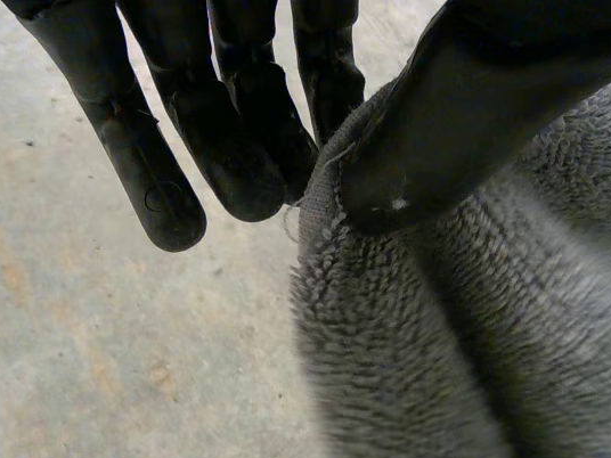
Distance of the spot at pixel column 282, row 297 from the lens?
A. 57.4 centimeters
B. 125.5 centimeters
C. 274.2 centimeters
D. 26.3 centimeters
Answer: A.
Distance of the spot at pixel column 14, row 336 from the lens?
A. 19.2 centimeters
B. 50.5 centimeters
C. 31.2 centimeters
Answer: B.
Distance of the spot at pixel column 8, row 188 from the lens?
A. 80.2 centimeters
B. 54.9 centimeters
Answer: B.
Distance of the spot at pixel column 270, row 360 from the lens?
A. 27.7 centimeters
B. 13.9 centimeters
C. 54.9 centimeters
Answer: C.
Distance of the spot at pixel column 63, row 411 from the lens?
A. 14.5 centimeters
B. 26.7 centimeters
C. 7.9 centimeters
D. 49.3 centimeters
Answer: D.
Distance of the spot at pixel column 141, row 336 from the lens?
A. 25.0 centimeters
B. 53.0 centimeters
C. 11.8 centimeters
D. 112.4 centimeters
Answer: B.
